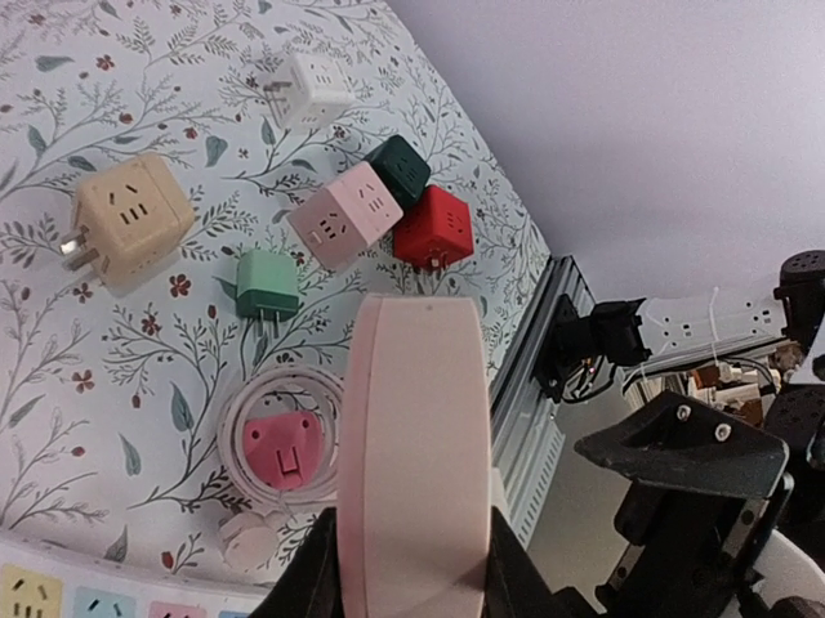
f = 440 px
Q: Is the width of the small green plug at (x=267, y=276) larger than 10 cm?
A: Nope
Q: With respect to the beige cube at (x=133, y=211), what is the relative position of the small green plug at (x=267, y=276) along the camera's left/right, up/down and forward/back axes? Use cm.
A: Right: 5.3 cm, down: 3.2 cm and forward: 8.9 cm
